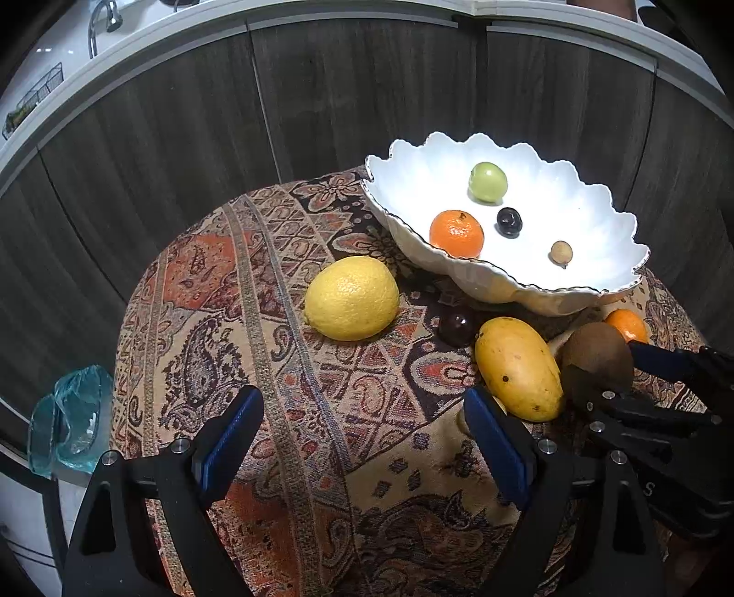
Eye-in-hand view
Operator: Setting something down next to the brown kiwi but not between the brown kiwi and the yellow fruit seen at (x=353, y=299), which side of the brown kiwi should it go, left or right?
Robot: Right
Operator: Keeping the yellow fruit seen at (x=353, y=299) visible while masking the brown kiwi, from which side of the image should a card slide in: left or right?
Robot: Right
